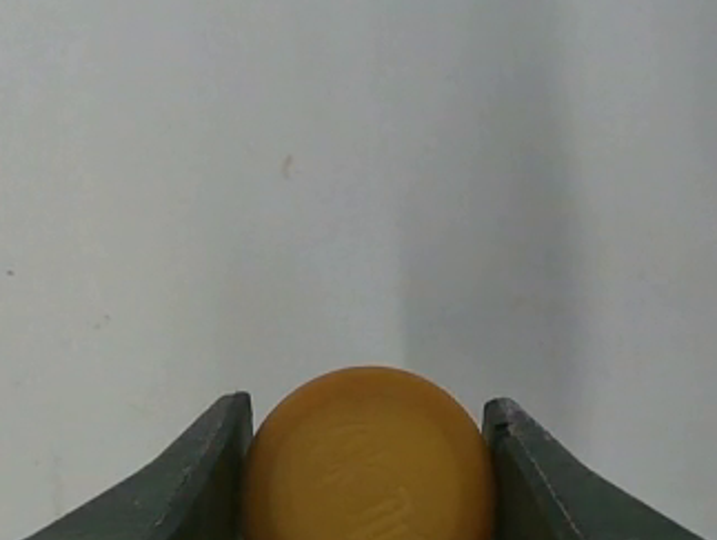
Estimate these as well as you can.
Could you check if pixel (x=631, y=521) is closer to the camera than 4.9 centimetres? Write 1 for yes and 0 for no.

0

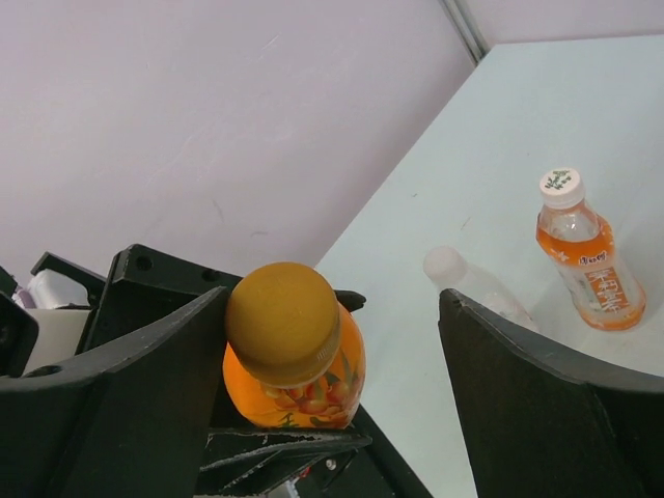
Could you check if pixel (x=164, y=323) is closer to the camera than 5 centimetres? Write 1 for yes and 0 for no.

0

